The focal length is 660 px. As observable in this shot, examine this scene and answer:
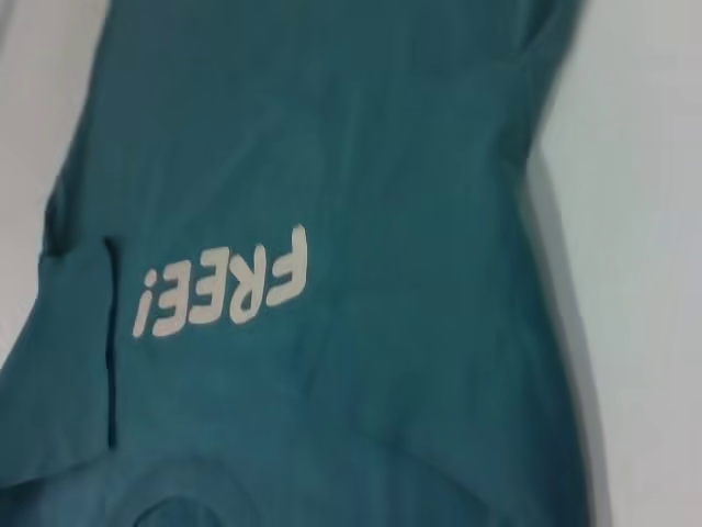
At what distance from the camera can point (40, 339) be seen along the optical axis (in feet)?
1.916

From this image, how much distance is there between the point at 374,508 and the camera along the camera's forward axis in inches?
12.19

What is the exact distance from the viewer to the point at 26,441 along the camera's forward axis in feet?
1.786

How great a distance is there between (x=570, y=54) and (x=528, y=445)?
18.6 centimetres

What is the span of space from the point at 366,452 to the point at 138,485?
191 millimetres

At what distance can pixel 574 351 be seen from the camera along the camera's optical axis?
27.8 centimetres

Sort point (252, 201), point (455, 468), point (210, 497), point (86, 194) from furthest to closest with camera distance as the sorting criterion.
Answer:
point (86, 194), point (252, 201), point (210, 497), point (455, 468)

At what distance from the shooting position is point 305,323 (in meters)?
0.381

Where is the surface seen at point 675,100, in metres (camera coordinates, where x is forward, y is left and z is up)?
(0.282, -0.133, 0.070)

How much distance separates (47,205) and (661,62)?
555mm

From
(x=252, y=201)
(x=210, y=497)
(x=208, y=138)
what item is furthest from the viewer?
(x=208, y=138)

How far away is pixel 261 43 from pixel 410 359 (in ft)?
1.005

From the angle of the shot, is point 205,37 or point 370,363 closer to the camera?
point 370,363

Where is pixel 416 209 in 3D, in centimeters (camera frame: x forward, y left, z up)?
(35.3, -3.1, 3.0)

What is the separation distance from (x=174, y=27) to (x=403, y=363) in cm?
44.6

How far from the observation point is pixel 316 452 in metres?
0.344

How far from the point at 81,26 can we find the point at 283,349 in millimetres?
602

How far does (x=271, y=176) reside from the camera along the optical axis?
45.0 cm

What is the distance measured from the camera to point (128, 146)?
0.606 m

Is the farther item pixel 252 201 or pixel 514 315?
pixel 252 201

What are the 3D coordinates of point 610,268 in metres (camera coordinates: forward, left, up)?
(0.278, -0.105, -0.001)

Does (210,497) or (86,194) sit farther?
(86,194)

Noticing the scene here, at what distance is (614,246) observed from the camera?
0.279m
